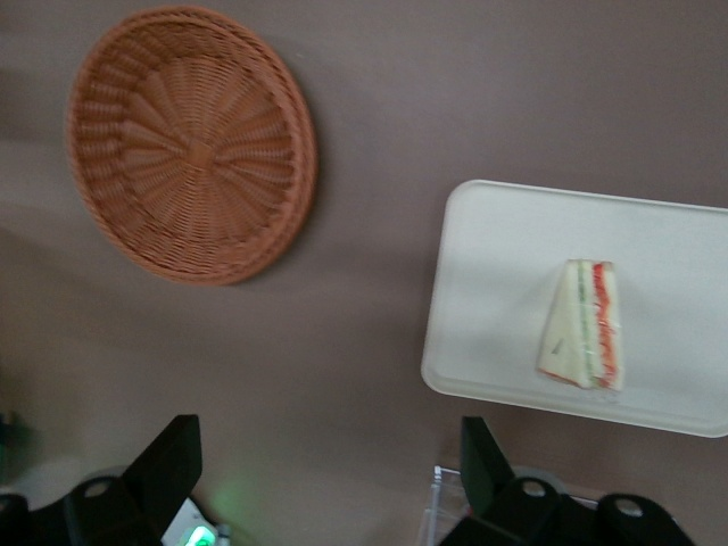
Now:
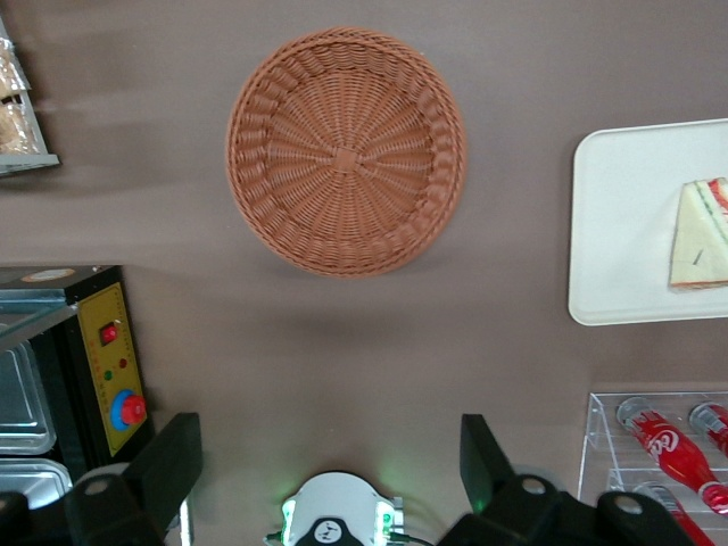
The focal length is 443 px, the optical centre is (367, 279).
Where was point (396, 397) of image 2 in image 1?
[232, 419]
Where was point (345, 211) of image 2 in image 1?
[196, 210]
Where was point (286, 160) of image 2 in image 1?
[141, 143]
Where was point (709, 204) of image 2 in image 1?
[585, 289]
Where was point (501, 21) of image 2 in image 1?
[388, 36]
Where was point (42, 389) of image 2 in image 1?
out of view
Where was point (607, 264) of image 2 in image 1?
[472, 330]
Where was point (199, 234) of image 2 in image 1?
[51, 202]
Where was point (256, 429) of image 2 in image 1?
[88, 418]
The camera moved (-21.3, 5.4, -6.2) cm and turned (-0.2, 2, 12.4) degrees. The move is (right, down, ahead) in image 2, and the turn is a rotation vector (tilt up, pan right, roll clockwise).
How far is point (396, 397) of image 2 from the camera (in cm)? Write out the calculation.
In image 1: (232, 419)
Lens distortion: small
Without the rotation = (232, 419) rotated by (0.2, -2, -12.4) degrees = (249, 446)
Parallax in x = 249 - 396 = -147 px
Pixels from centre = 249 - 367 = -118 px
Depth = (focal length * move right - pixels from centre * move ahead) / parallax = (443 * (-21.3) - (-118) * (-6.2)) / (-147) = (-9435.9 - 731.6) / (-147) = -10167.5 / (-147) = 69.2 cm
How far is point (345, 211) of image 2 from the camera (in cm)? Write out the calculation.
In image 1: (196, 210)
Lens distortion: small
Without the rotation = (196, 210) rotated by (0.2, -2, -12.4) degrees = (167, 248)
Parallax in x = 167 - 345 = -178 px
Pixels from centre = 167 - 367 = -200 px
Depth = (focal length * move right - pixels from centre * move ahead) / parallax = (443 * (-21.3) - (-200) * (-6.2)) / (-178) = (-9435.9 - 1240) / (-178) = -10675.9 / (-178) = 60.0 cm
